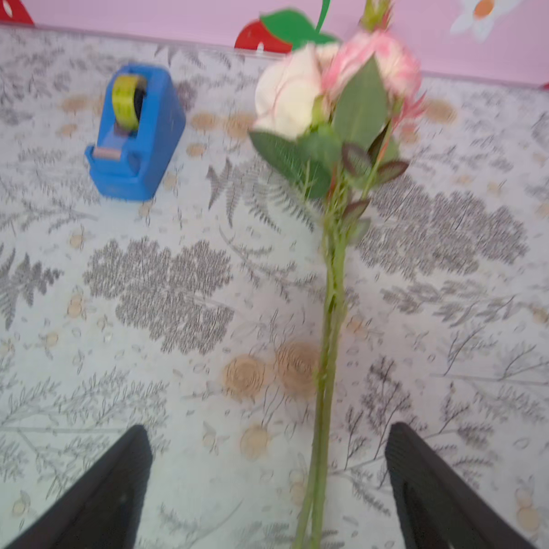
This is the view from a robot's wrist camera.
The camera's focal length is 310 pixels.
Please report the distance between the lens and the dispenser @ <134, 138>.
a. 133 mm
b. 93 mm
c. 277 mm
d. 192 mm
c.
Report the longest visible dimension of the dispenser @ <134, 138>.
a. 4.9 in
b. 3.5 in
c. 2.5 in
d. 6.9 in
a.
